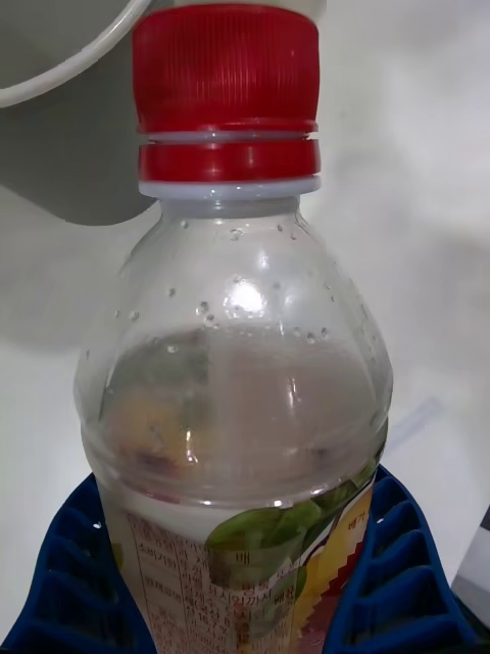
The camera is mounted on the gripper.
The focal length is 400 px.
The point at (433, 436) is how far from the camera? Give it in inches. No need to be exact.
It's 15 inches away.

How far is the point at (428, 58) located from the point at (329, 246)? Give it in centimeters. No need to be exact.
roughly 23 centimeters

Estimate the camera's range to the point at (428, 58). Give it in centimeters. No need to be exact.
Its depth is about 41 centimeters.

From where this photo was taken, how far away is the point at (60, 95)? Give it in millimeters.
That's 191 millimeters.

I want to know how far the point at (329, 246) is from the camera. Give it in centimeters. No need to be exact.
40 centimeters, roughly.

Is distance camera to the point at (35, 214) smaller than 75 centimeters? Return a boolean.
True

